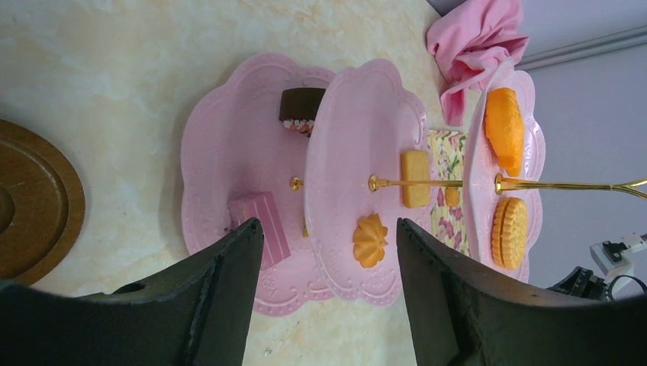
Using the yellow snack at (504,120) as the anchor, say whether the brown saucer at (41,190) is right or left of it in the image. left
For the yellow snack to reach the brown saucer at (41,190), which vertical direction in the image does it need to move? down
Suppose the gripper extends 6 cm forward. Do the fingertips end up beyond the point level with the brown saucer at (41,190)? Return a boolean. true
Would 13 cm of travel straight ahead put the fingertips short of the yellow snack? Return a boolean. false
